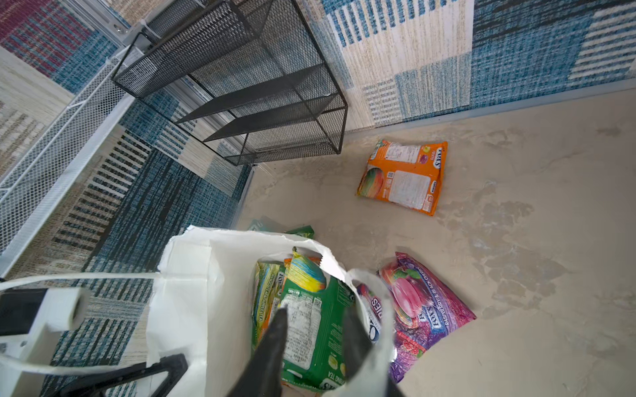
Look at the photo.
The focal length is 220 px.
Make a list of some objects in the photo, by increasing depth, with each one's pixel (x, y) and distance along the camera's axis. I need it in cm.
pink snack bag: [427, 311], 31.2 cm
green snack bag: [269, 276], 33.1 cm
orange snack bag: [409, 176], 41.8 cm
green snack bag: [307, 231], 49.1 cm

